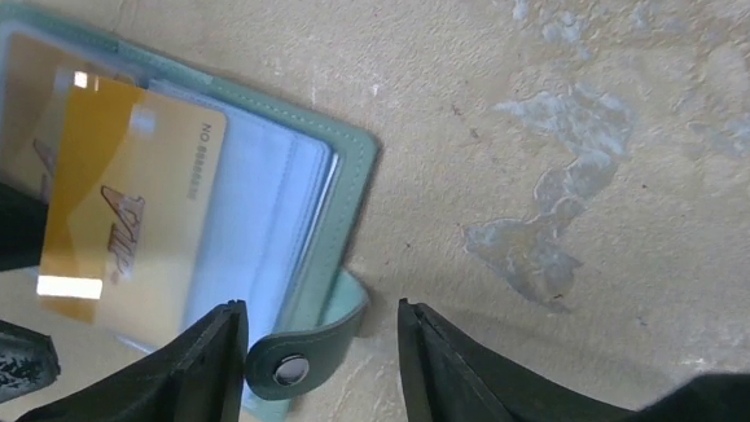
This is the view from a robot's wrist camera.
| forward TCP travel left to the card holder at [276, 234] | 36 mm |
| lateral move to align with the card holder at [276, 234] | Left by 14 mm |
